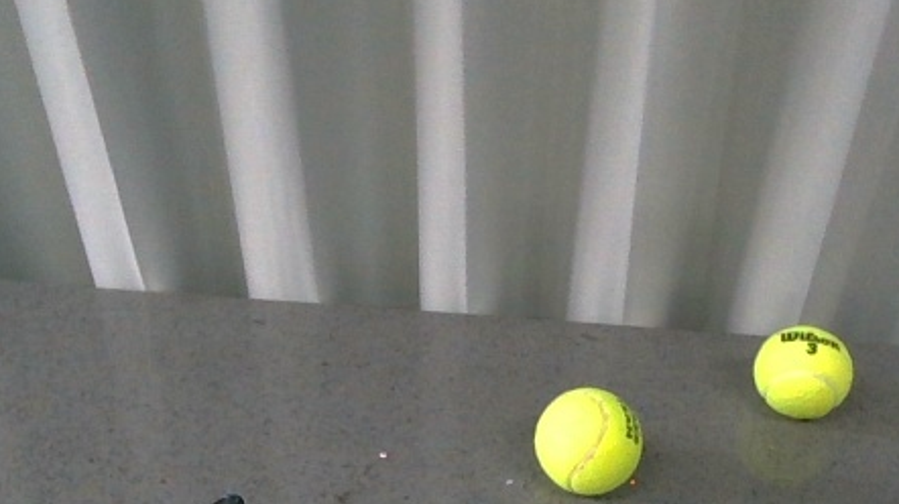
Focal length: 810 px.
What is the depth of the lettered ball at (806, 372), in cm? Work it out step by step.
Real span ≈ 6.7 cm
Edge pixels: (759, 350), (847, 393)
Span in pixels = √((847 - 759)² + (393 - 350)²) = 98 px
Distance = focal length · real span / span in pixels = 810 · 6.7 / 98 = 55.4 cm
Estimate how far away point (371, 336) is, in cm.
67.5
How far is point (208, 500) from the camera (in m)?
0.492
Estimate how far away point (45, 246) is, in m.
0.742
